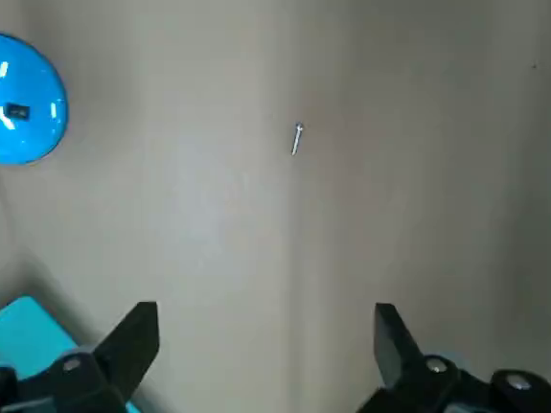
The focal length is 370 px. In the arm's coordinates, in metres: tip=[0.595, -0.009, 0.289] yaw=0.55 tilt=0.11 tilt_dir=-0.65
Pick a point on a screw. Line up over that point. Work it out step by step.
Screw: pixel (297, 139)
Where the gripper would land: (275, 176)
Offset right in the image ≈ 0.026 m
Offset up in the image ≈ 0.043 m
Image right, in the arm's axes = (cos(yaw), sin(yaw)) = (cos(0.55), sin(0.55)) = (0.853, 0.523)
Image up, in the arm's axes = (-sin(yaw), cos(yaw)) = (-0.523, 0.853)
Move = offset right × image right + offset up × image up = 0.026 × (0.853, 0.523) + 0.043 × (-0.523, 0.853) = (0.000, 0.050) m
Target = tip + move = (0.595, -0.009) + (0.000, 0.050) = (0.595, 0.041) m
Distance to move = √(0.000² + 0.050²) = 0.050 m
Already lined up (within 0.02 m)? 0.050 ≥ 0.02, so no
